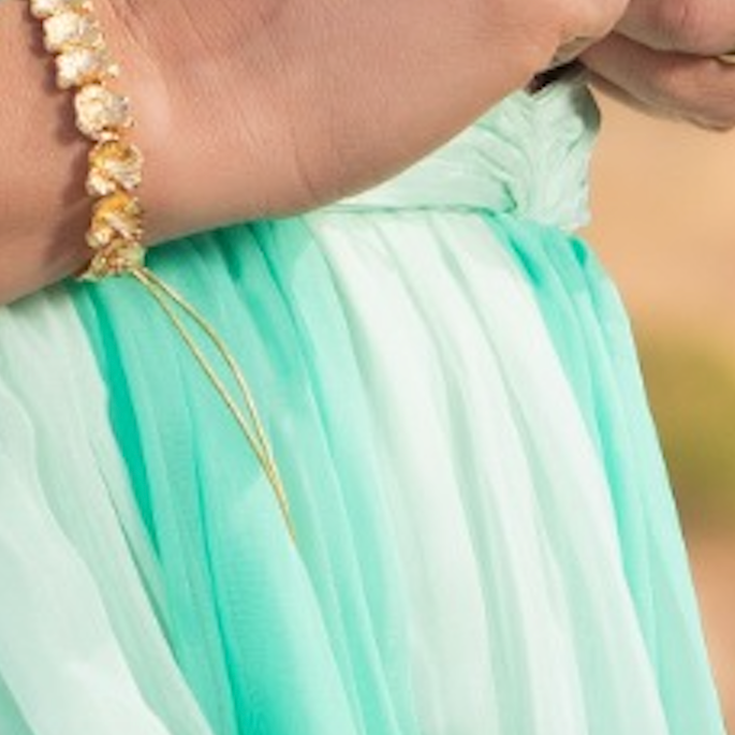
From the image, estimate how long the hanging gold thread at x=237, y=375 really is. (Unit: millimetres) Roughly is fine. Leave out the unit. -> 61
